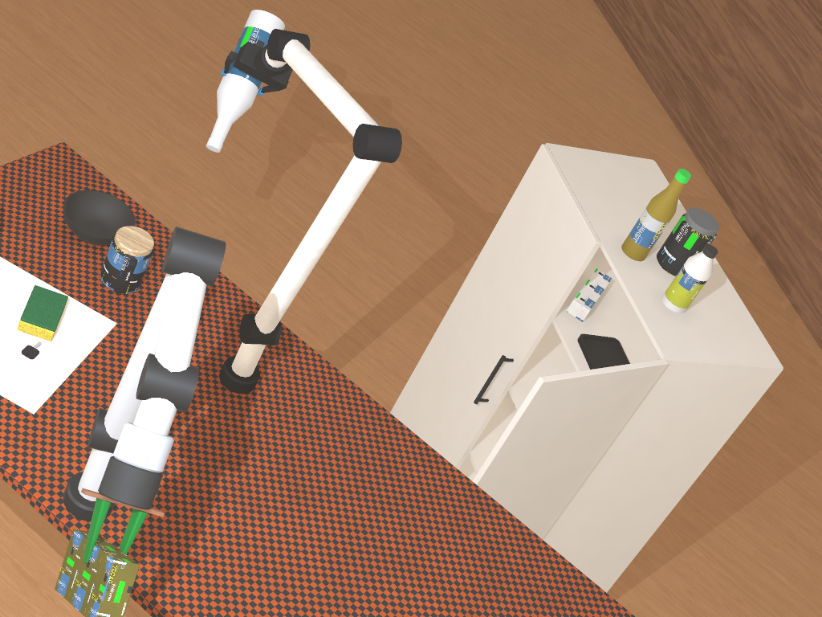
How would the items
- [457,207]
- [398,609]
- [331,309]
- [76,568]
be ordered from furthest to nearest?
[457,207] > [331,309] > [398,609] > [76,568]

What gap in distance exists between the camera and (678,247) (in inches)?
123.97

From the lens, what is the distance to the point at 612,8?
6412 millimetres

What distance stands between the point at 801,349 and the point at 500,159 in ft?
4.146

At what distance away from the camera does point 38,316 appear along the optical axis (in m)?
2.671

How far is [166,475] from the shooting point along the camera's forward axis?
100.88 inches

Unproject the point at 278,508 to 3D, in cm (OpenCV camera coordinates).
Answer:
(-24.0, 36.5, 261.0)

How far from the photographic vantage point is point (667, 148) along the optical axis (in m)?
5.776

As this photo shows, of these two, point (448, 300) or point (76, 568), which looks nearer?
point (76, 568)

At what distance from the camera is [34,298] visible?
2.703m

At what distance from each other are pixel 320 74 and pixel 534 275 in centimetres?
103.1

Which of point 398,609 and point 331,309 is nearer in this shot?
point 398,609

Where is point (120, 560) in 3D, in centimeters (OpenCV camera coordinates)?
(-38.9, 33.7, 191.8)

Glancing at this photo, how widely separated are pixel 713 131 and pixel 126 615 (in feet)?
11.339

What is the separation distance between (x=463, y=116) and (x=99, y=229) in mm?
2551

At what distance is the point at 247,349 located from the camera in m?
2.729

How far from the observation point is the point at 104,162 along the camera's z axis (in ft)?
14.026
